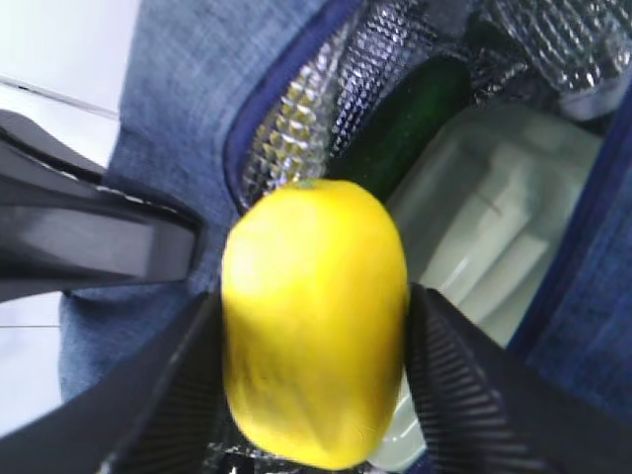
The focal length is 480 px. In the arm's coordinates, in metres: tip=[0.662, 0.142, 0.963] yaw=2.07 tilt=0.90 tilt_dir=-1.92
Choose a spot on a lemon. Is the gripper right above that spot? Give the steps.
Lemon: at (314, 320)
Spot straight below the gripper: (313, 320)
Gap right in the picture ≈ 0.014 m
Gap up in the picture ≈ 0.000 m
Picture right, in the arm's axes = (cos(yaw), sin(yaw)) = (cos(2.07), sin(2.07)) = (-0.479, 0.878)
Picture up, in the arm's axes = (-sin(yaw), cos(yaw)) = (-0.878, -0.479)
Move = gap right · picture right + gap up · picture up = 0.014 · (-0.479, 0.878) + 0.000 · (-0.878, -0.479) = (-0.007, 0.012) m
Goal = tip + move = (0.662, 0.142) + (-0.007, 0.012) = (0.655, 0.154) m
Length of the move = √((-0.007)² + 0.012²) = 0.014 m
Lined up (within 0.02 m)? 0.014 < 0.02, so yes
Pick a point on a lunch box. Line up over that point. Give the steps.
Lunch box: at (484, 238)
Spot straight below the gripper: (313, 320)
Gap right in the picture ≈ 0.021 m
Gap up in the picture ≈ 0.027 m
Picture right, in the arm's axes = (cos(yaw), sin(yaw)) = (cos(2.07), sin(2.07)) = (-0.479, 0.878)
Picture up, in the arm's axes = (-sin(yaw), cos(yaw)) = (-0.878, -0.479)
Move = gap right · picture right + gap up · picture up = 0.021 · (-0.479, 0.878) + 0.027 · (-0.878, -0.479) = (-0.034, 0.006) m
Goal = tip + move = (0.662, 0.142) + (-0.034, 0.006) = (0.628, 0.148) m
Length of the move = √((-0.034)² + 0.006²) = 0.035 m
Lined up already (within 0.02 m)? 0.035 ≥ 0.02, so no
